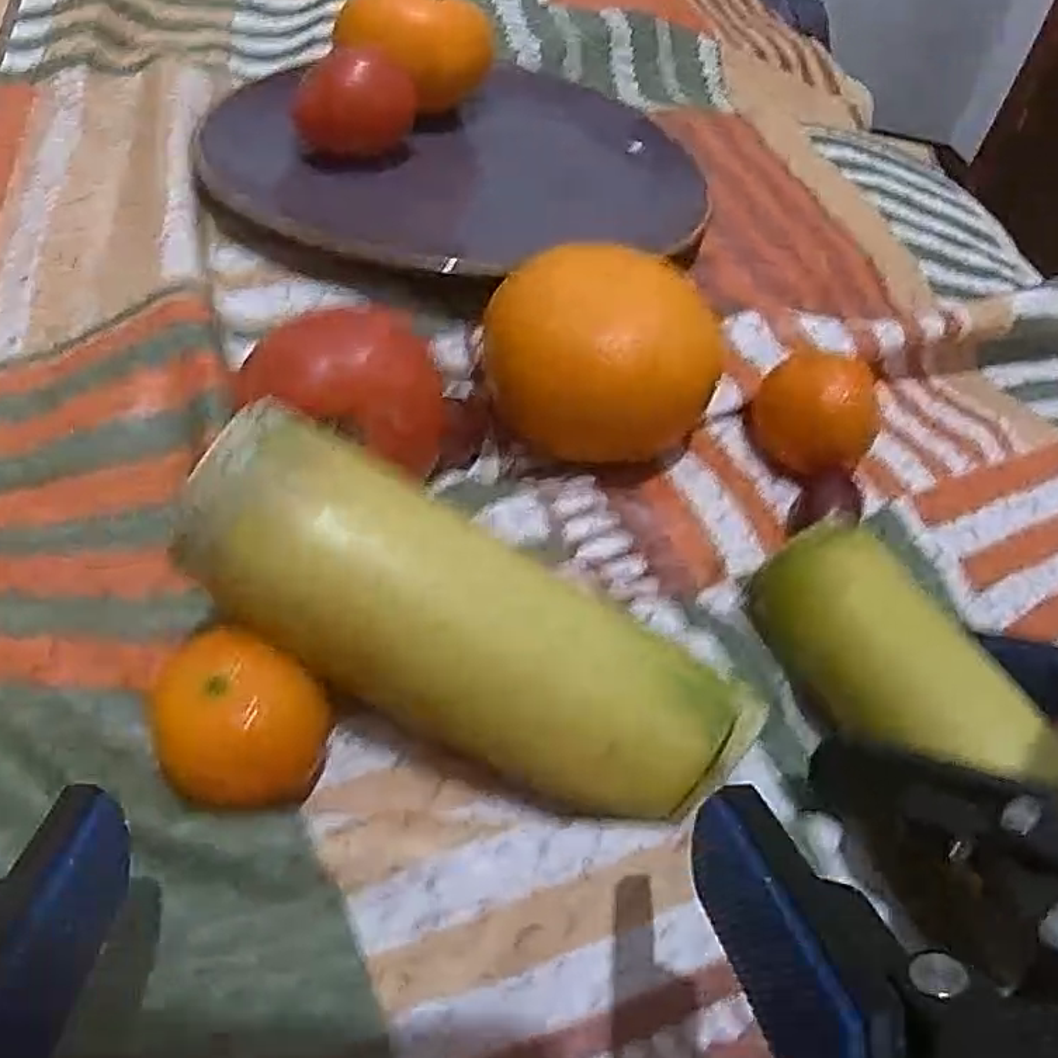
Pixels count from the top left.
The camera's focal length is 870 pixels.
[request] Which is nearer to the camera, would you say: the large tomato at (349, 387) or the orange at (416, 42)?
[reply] the large tomato
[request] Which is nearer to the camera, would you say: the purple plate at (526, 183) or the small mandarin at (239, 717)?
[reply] the small mandarin
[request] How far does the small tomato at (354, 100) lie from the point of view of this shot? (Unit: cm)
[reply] 27.5 cm
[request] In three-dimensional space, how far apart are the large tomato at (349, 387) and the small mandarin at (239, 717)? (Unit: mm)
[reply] 69 mm
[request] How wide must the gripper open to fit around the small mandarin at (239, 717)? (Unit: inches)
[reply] 1.4 in
